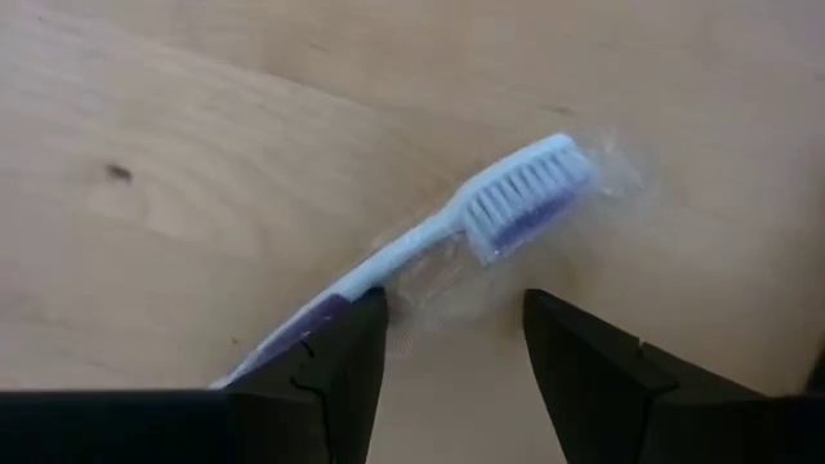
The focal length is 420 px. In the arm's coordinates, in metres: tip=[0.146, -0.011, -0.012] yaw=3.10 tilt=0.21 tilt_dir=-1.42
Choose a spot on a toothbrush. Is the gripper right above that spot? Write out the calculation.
Toothbrush: pixel (505, 204)
Where the gripper would land: (454, 303)
Offset right in the image ≈ 0.011 m
Offset up in the image ≈ 0.027 m
Image right, in the arm's axes = (cos(yaw), sin(yaw)) = (cos(3.10), sin(3.10)) = (-0.999, 0.042)
Image up, in the arm's axes = (-sin(yaw), cos(yaw)) = (-0.042, -0.999)
Move = offset right × image right + offset up × image up = 0.011 × (-0.999, 0.042) + 0.027 × (-0.042, -0.999) = (-0.012, -0.027) m
Target = tip + move = (0.146, -0.011) + (-0.012, -0.027) = (0.134, -0.038) m
Distance to move = √((-0.012)² + (-0.027)²) = 0.030 m
Lined up (within 0.02 m)? 0.030 ≥ 0.02, so no
